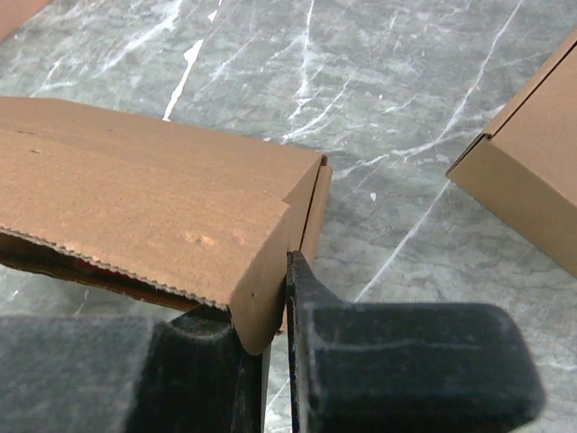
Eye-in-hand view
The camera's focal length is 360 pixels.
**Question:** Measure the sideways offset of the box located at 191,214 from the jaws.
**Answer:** 25mm to the left

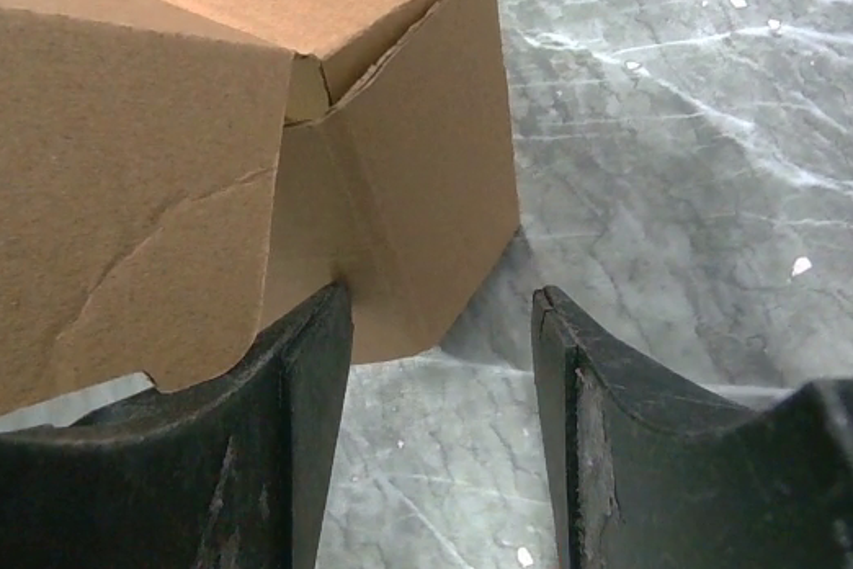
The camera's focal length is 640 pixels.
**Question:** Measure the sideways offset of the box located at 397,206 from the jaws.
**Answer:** 11mm to the left

